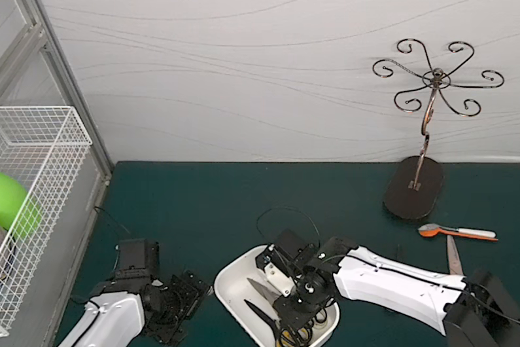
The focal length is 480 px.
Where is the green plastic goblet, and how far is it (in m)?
(9, 202), 0.642 m
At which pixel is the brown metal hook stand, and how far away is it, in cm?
(405, 196), 117.1 cm
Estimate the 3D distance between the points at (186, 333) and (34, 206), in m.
0.364
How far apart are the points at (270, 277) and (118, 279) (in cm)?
26.2
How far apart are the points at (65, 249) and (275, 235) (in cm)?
60.2
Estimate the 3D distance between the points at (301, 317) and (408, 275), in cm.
28.0
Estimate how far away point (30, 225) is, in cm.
65.3
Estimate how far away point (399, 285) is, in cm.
61.1
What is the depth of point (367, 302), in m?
0.667
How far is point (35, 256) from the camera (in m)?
0.666
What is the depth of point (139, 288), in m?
0.643
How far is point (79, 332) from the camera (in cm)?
53.3
